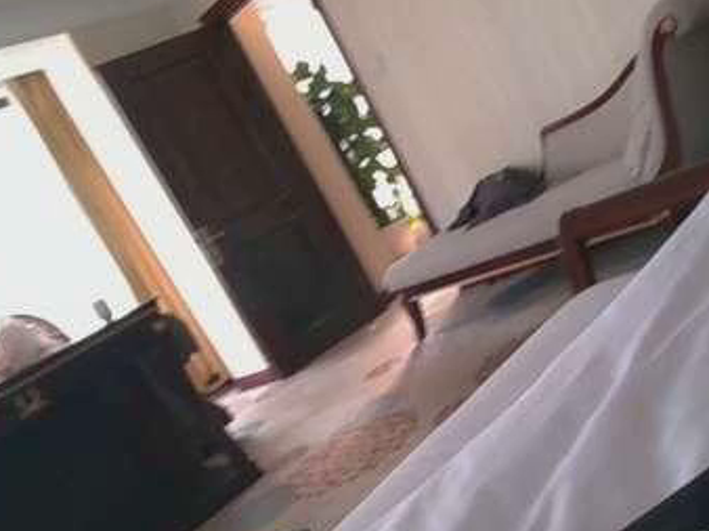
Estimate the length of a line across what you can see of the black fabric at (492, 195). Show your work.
Real span ≈ 44.1 cm
Opposite edges: (457, 212), (537, 174)
Span in pixels = √((537 - 457)² + (212 - 174)²) = 89 px
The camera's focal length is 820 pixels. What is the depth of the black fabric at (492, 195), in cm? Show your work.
Depth = focal length × real span / span in pixels = 820 × 44.1 / 89 = 406.3 cm
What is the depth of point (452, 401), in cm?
295.2
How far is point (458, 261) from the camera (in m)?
3.704
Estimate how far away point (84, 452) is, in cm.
299.5
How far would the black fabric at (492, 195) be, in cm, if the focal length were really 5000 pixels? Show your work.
Depth = focal length × real span / span in pixels = 5000 × 44.1 / 89 = 2477.5 cm
